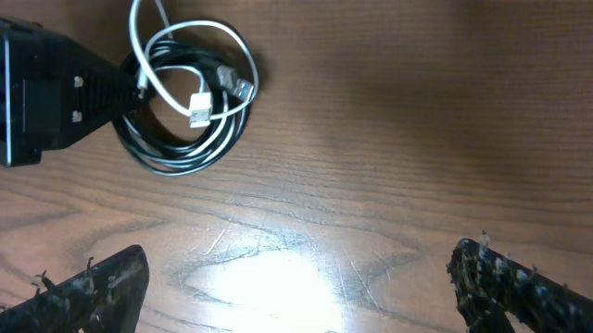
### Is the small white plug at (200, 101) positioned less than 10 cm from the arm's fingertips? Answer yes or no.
No.

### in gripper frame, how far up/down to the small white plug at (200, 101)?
Up 2.4 cm.

